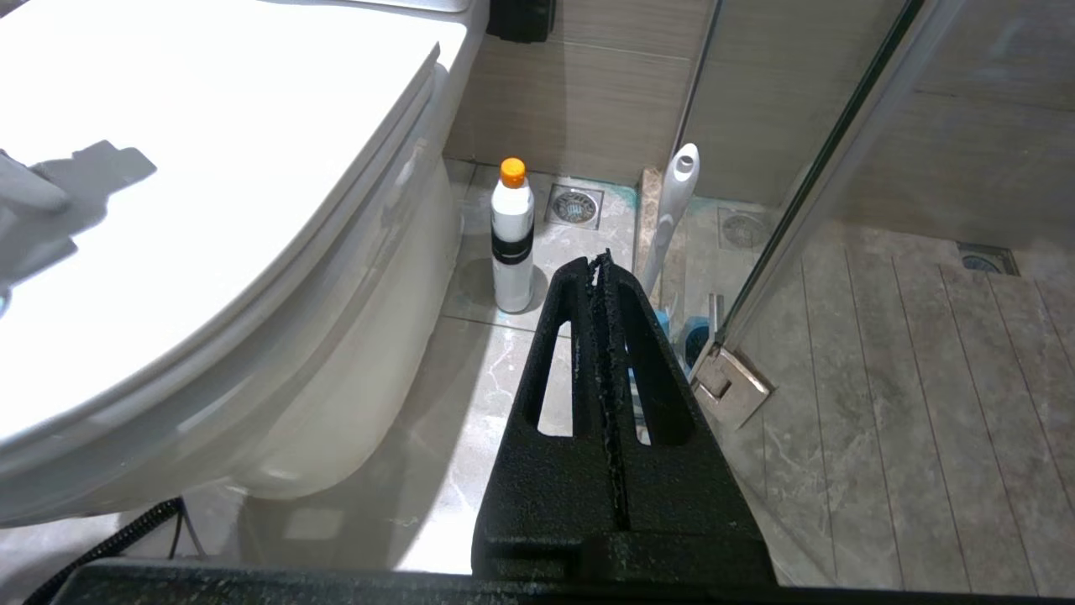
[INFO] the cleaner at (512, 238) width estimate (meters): 0.060
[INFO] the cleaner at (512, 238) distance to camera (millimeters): 741
